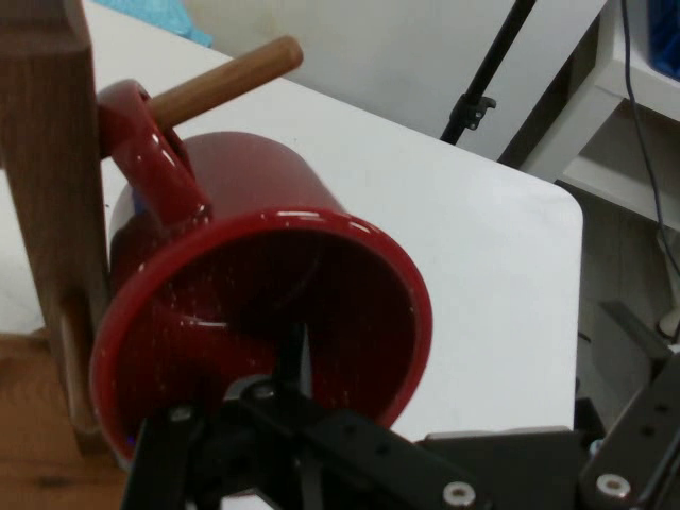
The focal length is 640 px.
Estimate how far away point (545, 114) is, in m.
1.562
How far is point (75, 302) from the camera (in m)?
0.219
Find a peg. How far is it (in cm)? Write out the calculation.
Pixel: (224, 80)
Opposite edges: (153, 117), (300, 47)
Apparent span = √((300 − 153)² + (117 − 47)²) = 163 px
True span ≈ 4.4 cm
Depth = focal length × true span ÷ apparent span = 640 × 4.4 ÷ 163 = 17.3 cm
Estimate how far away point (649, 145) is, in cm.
122.8
